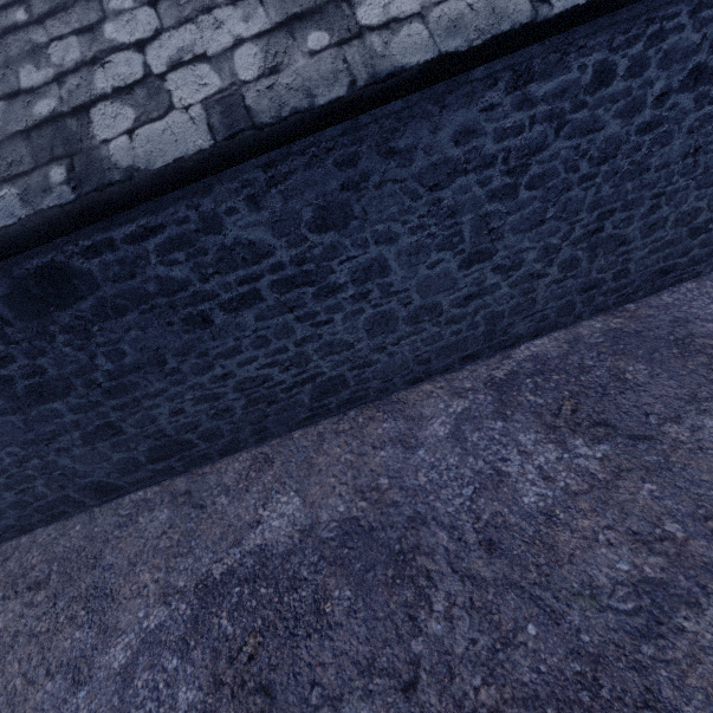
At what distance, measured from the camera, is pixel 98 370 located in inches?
136

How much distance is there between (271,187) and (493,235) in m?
1.96

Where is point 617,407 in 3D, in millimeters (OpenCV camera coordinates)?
(2336, 452, 3343)

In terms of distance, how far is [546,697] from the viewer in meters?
2.21

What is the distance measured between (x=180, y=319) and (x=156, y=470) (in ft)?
6.75

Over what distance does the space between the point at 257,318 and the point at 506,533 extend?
271 cm

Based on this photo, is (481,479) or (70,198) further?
(481,479)

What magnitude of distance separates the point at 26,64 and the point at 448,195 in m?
3.17

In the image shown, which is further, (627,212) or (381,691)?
(627,212)

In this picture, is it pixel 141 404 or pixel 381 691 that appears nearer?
pixel 381 691

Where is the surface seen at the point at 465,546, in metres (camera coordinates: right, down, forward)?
(0.84, 1.47, 2.93)

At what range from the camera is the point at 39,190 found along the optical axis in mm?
2500

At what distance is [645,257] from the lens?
3.83 m

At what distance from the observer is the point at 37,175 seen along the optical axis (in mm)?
2524

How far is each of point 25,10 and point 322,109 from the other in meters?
2.33

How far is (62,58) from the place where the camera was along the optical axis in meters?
2.62

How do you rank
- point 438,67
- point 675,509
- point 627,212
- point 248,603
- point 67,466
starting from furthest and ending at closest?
point 67,466 > point 627,212 > point 248,603 > point 675,509 > point 438,67

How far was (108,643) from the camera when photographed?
3296 mm

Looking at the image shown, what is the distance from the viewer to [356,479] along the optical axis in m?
3.67

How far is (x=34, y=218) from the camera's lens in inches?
97.3

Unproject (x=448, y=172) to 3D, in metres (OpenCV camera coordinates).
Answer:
(0.73, -1.46, 2.96)

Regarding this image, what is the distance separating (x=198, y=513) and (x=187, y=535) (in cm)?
21

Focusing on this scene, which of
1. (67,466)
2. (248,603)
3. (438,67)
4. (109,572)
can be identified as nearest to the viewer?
(438,67)
